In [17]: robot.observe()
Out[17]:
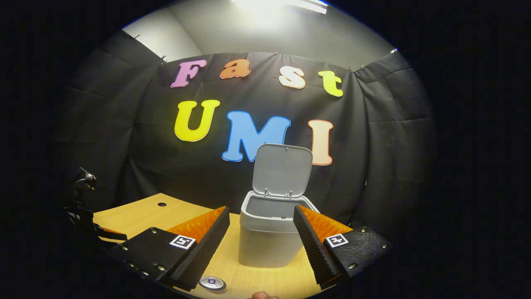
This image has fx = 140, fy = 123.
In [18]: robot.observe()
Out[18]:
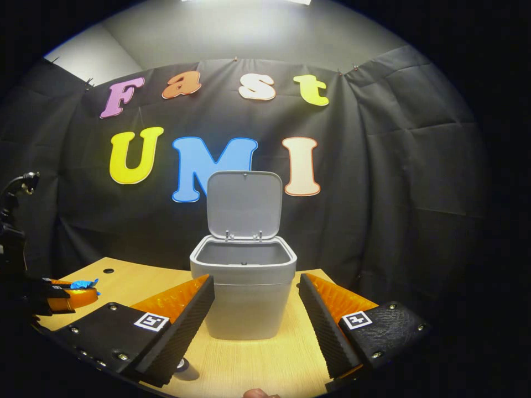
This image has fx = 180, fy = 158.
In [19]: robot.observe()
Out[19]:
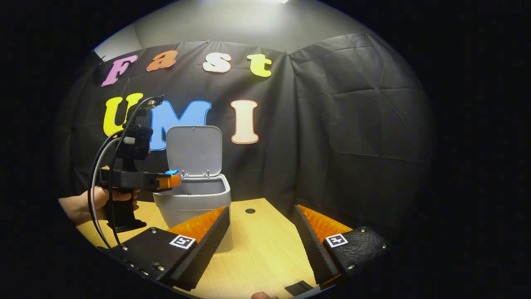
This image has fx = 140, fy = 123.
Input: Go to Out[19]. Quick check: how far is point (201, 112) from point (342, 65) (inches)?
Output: 37.0 inches
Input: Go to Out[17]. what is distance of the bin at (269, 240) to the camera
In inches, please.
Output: 10.2 inches
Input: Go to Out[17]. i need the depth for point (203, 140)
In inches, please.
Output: 27.5 inches
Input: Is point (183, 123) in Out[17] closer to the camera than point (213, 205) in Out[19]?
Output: nope
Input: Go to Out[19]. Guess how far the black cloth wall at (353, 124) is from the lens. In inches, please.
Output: 23.0 inches
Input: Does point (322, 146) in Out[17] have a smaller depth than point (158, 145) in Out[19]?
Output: nope
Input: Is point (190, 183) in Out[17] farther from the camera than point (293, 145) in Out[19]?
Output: nope
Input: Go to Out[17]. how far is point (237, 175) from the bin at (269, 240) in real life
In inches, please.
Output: 19.1 inches
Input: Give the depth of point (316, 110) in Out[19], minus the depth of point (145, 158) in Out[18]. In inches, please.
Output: 5.1 inches
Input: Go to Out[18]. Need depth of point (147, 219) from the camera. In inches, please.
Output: 25.2 inches
